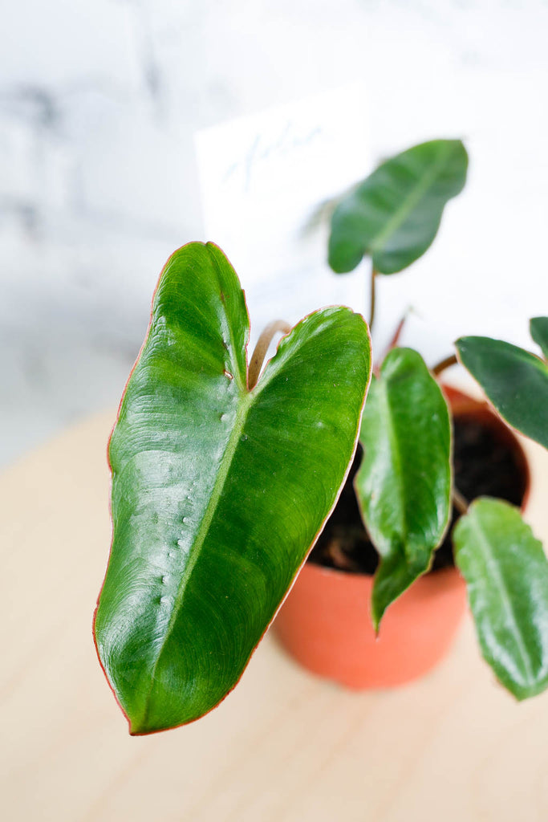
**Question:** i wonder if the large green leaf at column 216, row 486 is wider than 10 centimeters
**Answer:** No.

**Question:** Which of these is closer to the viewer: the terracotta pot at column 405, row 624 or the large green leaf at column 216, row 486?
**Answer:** The large green leaf.

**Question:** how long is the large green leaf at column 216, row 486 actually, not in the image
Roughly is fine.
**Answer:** Approx. 14 centimeters.

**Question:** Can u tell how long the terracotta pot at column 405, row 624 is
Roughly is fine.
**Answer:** Approx. 12 centimeters.

